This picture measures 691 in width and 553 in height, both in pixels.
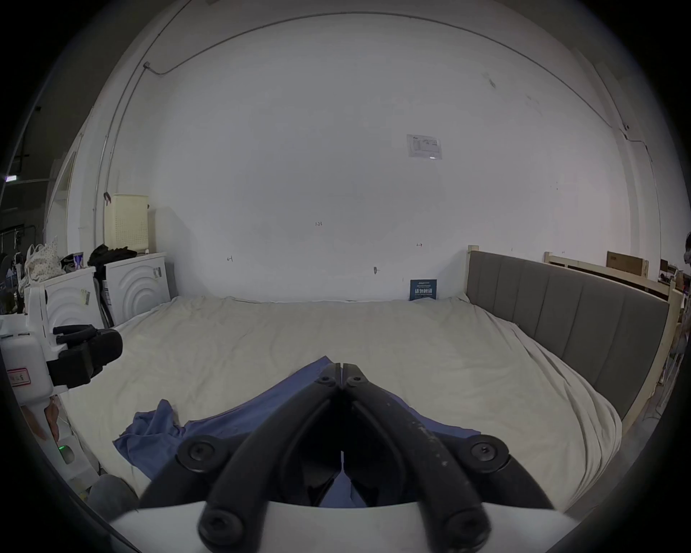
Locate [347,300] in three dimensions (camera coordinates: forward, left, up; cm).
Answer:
(123.5, -0.8, -14.3)

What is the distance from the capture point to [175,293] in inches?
52.25

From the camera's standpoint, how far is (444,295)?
1229mm

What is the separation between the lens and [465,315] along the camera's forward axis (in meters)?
0.853

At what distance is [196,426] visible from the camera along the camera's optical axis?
279 millimetres

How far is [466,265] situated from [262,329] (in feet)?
3.872

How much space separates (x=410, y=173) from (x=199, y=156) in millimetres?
1540

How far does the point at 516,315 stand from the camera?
2.064 feet

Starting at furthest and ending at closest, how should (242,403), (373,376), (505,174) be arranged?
1. (505,174)
2. (373,376)
3. (242,403)

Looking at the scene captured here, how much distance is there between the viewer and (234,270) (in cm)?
127.4

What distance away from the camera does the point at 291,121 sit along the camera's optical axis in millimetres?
1061

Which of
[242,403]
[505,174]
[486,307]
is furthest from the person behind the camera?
[505,174]

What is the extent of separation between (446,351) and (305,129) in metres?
1.416

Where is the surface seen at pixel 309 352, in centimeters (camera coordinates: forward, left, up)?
(63.2, 11.9, -24.5)

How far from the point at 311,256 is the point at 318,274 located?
12.1 cm

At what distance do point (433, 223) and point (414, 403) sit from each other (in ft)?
3.439

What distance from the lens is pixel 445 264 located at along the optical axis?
3.923 ft

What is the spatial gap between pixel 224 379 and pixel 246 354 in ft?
0.460

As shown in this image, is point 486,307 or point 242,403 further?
point 486,307

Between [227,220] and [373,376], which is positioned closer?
[373,376]

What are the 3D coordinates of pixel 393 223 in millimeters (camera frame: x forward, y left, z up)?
(1170, -287, 323)

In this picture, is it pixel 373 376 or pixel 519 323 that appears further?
pixel 519 323

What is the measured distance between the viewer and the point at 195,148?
110.5 cm
